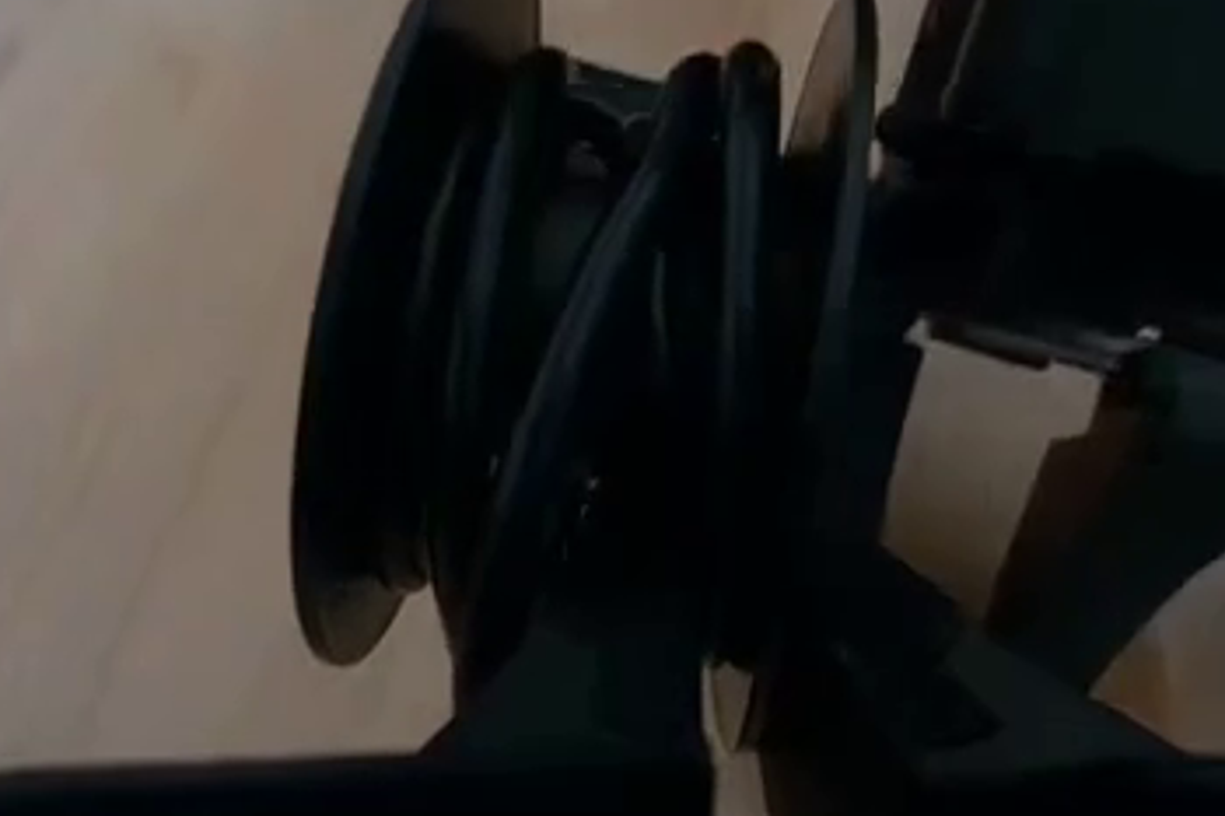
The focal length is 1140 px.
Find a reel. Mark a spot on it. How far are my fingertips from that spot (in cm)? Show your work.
Where the fingertips would meet: at (736, 530), depth ~ 11.0 cm
Reel: at (589, 274), depth ~ 9.3 cm
Forward = object depth - fingertip depth = 9.3 - 11.0 = -1.7 cm
Right of the fingertips ~ -1.3 cm
Down from the fingertips ~ -2.4 cm
Straight-line distance = sqrt(forward**2 + right**2 + down**2) = sqrt((-1.7)**2 + (-1.3)**2 + (-2.4)**2) = 3.2 cm
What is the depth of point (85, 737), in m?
0.170
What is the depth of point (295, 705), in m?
0.176
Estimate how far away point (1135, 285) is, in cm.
14.8
